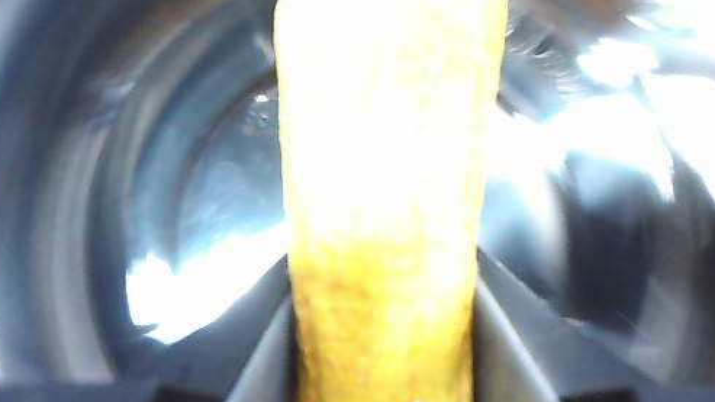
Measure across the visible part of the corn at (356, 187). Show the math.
Physical size: about 2.9 cm
Edges: (284, 187), (483, 187)
Size in the image = 483 - 284 = 199 px
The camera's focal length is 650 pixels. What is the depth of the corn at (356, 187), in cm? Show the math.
Depth = focal length * physical size / size in the image = 650 * 2.9 / 199 = 9.5 cm
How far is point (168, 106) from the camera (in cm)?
20.7
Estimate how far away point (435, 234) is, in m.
0.09
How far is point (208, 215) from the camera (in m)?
0.22
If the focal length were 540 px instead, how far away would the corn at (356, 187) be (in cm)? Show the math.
Depth = focal length * physical size / size in the image = 540 * 2.9 / 199 = 7.9 cm
